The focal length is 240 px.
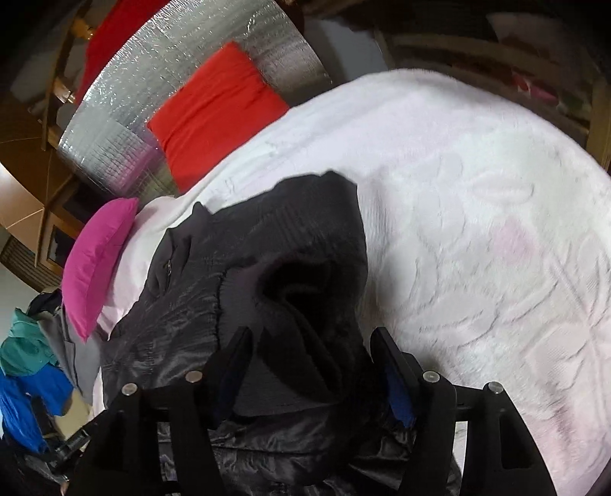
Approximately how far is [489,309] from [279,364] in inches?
4.67

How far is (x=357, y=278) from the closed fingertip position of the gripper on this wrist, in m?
0.040

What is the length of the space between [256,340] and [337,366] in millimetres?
41

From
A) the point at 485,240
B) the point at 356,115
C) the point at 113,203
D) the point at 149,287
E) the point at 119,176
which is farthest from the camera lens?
the point at 119,176

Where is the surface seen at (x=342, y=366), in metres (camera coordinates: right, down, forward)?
(0.016, 0.047, 0.105)

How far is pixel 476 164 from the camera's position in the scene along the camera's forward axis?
5.73 inches

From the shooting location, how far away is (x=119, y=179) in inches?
27.09

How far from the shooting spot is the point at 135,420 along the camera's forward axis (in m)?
0.046

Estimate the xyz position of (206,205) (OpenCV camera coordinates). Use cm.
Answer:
(-18.2, -11.0, 37.4)

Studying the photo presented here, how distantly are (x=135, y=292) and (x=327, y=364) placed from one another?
555mm

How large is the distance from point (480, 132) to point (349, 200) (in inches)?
6.40

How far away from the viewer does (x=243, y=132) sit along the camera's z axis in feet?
1.630

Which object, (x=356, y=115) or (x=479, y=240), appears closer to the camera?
(x=479, y=240)

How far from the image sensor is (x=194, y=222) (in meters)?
0.315

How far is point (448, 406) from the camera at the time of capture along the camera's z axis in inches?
2.18

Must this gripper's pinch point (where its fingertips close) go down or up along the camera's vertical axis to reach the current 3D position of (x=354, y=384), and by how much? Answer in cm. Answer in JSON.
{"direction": "down", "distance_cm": 2.0}

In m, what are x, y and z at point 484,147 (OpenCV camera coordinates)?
(0.158, -0.109, 0.147)

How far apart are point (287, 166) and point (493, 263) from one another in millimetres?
260

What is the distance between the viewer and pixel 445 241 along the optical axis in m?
0.137

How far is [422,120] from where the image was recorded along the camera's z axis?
7.97 inches

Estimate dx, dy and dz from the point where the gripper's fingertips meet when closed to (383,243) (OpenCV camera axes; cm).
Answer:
(5.1, -5.5, 3.2)

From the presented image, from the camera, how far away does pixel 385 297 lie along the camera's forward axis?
0.144m

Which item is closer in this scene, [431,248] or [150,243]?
[431,248]

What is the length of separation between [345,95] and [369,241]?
34.8 cm

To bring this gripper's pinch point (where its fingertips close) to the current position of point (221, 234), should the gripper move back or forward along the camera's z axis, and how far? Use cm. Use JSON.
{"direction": "forward", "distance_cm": 11.5}

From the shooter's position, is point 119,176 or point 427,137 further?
point 119,176

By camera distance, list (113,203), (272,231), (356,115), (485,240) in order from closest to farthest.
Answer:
(485,240) < (272,231) < (356,115) < (113,203)
